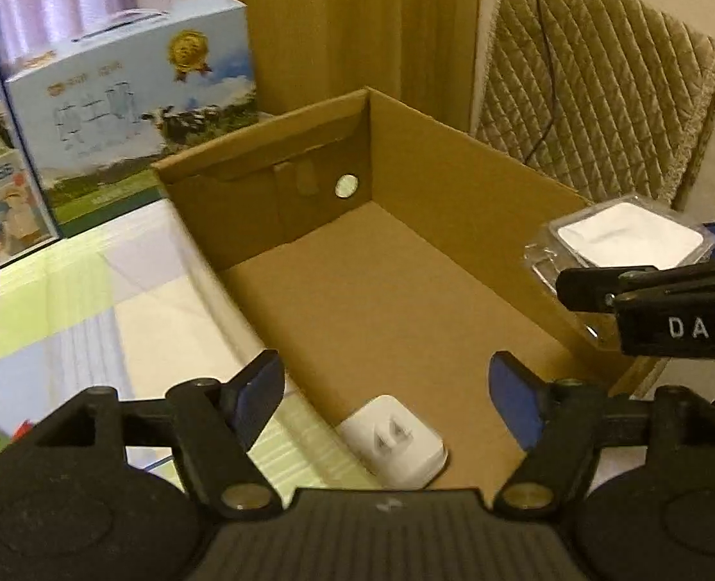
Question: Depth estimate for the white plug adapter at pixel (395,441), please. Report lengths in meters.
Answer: Roughly 0.275 meters

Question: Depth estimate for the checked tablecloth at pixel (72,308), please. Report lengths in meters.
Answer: Roughly 0.413 meters

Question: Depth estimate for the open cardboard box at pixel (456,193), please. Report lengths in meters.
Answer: Roughly 0.386 meters

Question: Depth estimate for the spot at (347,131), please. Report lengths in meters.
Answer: Roughly 0.425 meters

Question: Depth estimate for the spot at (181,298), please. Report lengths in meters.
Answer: Roughly 0.421 meters

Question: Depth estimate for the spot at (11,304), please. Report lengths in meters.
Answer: Roughly 0.416 meters

